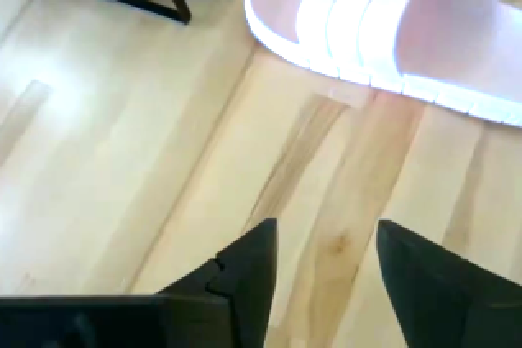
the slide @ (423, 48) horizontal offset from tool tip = 83 mm right
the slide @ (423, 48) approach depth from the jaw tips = 157 mm
